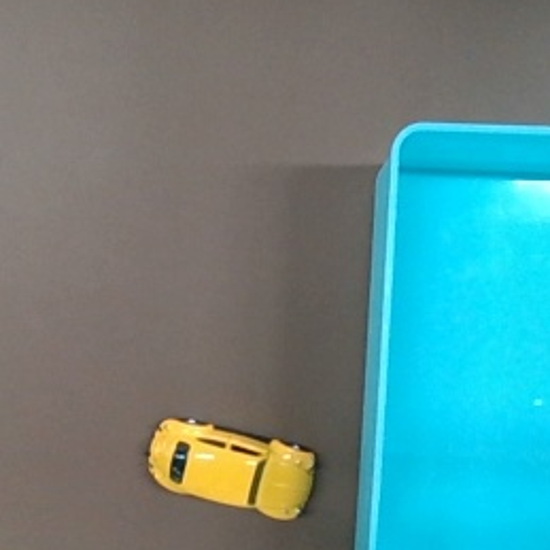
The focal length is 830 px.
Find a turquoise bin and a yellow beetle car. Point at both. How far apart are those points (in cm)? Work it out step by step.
Turquoise bin: pixel (372, 438), depth ~ 45.2 cm
Yellow beetle car: pixel (232, 470), depth ~ 50.9 cm
Difference in the image plane ~ 8.0 cm
Depth difference = 50.9 - 45.2 = 5.7 cm
Total distance = sqrt(difference in the image plane**2 + depth difference**2) = sqrt(8.0**2 + 5.7**2) = 9.8 cm
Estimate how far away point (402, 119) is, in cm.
51.4
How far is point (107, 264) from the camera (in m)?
0.530
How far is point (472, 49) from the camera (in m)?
0.508
